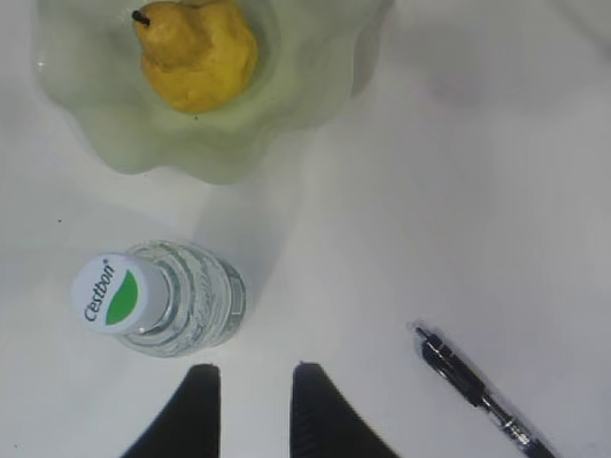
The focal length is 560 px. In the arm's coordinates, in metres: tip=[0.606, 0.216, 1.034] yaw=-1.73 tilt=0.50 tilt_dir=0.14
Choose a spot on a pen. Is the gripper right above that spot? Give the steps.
Pen: at (441, 358)
Spot straight below the gripper: (312, 348)
Error right in the image ≈ 0.079 m
Error up in the image ≈ -0.005 m
Image right, in the arm's axes = (cos(yaw), sin(yaw)) = (cos(-1.73), sin(-1.73)) = (-0.159, -0.987)
Image up, in the arm's axes = (-sin(yaw), cos(yaw)) = (0.987, -0.159)
Move = error right × image right + error up × image up = 0.079 × (-0.159, -0.987) + (-0.005) × (0.987, -0.159) = (-0.017, -0.077) m
New position = tip + move = (0.606, 0.216) + (-0.017, -0.077) = (0.589, 0.139) m
Length of the move = √((-0.017)² + (-0.077)²) = 0.079 m
Lined up (within 0.02 m)? 0.079 ≥ 0.02, so no
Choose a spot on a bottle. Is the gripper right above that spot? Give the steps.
Bottle: at (165, 297)
Spot straight below the gripper: (312, 348)
Error right in the image ≈ -0.051 m
Error up in the image ≈ 0.026 m
Image right, in the arm's axes = (cos(yaw), sin(yaw)) = (cos(-1.73), sin(-1.73)) = (-0.159, -0.987)
Image up, in the arm's axes = (-sin(yaw), cos(yaw)) = (0.987, -0.159)
Move = error right × image right + error up × image up = -0.051 × (-0.159, -0.987) + 0.026 × (0.987, -0.159) = (0.034, 0.046) m
New position = tip + move = (0.606, 0.216) + (0.034, 0.046) = (0.640, 0.262) m
Length of the move = √(0.034² + 0.046²) = 0.057 m
Lined up (within 0.02 m)? 0.057 ≥ 0.02, so no
